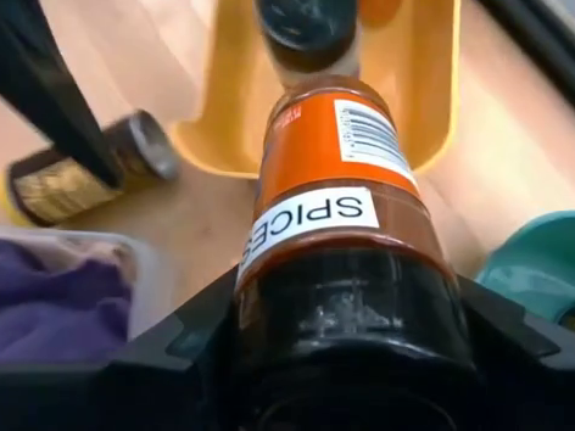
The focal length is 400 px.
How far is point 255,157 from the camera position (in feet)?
0.94

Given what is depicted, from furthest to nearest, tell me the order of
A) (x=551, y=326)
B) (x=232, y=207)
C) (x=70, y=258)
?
(x=232, y=207) → (x=70, y=258) → (x=551, y=326)

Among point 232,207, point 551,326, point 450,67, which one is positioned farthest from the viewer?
point 232,207

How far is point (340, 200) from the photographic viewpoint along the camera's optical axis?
0.257 feet

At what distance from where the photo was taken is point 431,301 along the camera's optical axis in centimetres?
6.5

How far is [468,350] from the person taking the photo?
0.205 feet

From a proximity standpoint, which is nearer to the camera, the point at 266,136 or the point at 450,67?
the point at 266,136

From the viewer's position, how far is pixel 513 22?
0.27m

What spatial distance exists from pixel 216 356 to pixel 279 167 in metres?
0.05

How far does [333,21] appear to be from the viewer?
0.17m

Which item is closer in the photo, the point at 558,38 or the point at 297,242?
the point at 297,242

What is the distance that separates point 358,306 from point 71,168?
252 mm

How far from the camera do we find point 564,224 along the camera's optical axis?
181mm

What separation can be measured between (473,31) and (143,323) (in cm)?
29.3

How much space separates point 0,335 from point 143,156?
13.1cm

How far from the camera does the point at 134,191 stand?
0.27 m

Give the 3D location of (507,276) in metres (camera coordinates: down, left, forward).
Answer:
(0.039, -0.140, 0.249)

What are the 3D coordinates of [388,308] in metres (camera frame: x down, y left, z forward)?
(0.014, -0.015, 0.060)

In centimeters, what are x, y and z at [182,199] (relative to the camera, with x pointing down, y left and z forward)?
(-1.2, 7.8, 29.3)

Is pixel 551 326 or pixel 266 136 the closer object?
pixel 551 326

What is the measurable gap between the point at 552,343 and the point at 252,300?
49mm

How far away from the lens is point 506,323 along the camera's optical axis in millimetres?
68
